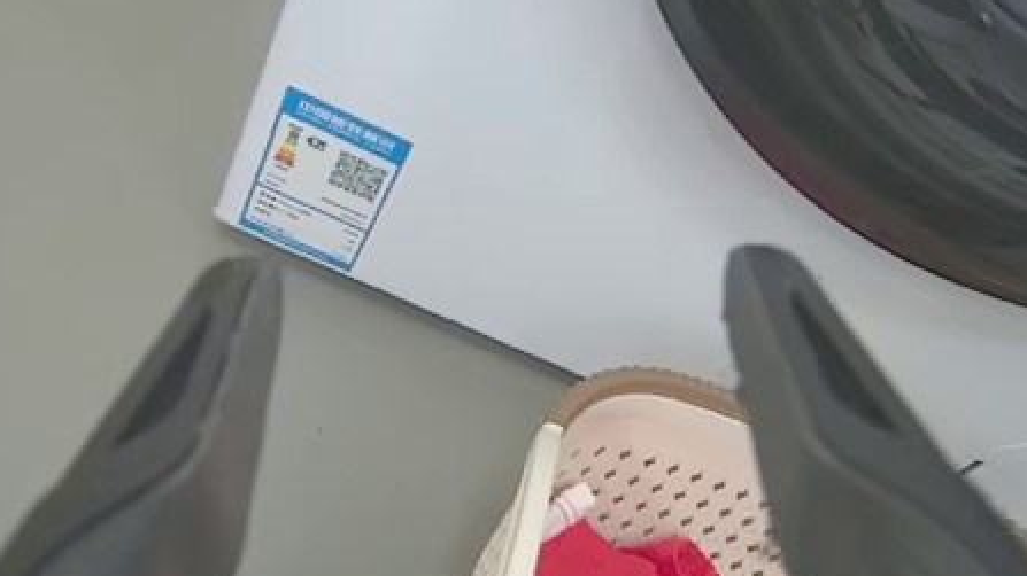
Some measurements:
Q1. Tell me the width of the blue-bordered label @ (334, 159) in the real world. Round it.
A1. Something like 7 centimeters.

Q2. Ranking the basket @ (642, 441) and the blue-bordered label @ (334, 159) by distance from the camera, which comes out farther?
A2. My answer is the blue-bordered label.

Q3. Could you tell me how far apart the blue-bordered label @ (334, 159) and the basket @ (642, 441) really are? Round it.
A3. Roughly 22 centimeters in a straight line.

